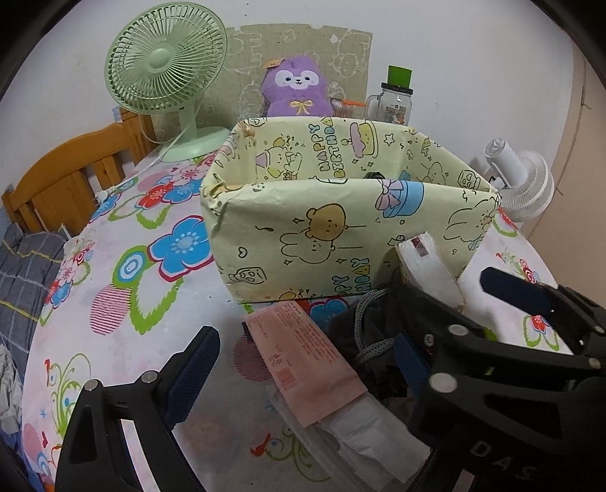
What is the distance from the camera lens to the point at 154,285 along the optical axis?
18.0 centimetres

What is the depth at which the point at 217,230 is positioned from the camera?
0.109 meters

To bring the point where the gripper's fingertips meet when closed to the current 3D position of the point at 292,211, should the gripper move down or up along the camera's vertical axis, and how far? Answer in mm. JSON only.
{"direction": "up", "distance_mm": 59}

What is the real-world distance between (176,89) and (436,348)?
0.441m

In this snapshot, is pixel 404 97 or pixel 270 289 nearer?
pixel 270 289

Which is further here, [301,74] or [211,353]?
[301,74]

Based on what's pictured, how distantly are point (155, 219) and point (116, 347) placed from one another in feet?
0.553

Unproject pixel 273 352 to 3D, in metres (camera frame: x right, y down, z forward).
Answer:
(-0.019, 0.051, 0.128)

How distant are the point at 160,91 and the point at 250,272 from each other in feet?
1.177

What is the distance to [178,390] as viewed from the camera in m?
0.067

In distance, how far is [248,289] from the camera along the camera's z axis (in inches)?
6.03

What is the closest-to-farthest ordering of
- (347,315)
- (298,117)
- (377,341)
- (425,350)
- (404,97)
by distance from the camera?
(425,350), (377,341), (347,315), (298,117), (404,97)

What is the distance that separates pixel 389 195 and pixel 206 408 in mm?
165

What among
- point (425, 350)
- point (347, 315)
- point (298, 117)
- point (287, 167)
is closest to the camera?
point (425, 350)

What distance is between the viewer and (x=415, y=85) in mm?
446

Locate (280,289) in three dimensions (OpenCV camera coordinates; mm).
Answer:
(-17, 17, 156)

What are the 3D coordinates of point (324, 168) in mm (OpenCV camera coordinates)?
(21, -106, 241)

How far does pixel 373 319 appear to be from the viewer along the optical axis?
0.132 m

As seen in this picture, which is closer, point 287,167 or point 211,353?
point 211,353

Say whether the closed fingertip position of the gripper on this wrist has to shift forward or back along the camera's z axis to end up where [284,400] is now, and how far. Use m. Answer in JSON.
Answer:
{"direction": "back", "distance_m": 0.020}

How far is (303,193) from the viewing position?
10.0 cm

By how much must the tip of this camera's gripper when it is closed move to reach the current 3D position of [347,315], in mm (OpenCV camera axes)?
(27, -3, 13)

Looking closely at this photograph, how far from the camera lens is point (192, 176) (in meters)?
0.320

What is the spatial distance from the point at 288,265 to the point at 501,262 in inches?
10.37

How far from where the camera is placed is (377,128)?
214 mm

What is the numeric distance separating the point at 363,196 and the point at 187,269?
0.166 metres

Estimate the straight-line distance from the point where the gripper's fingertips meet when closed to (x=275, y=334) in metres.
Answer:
0.023
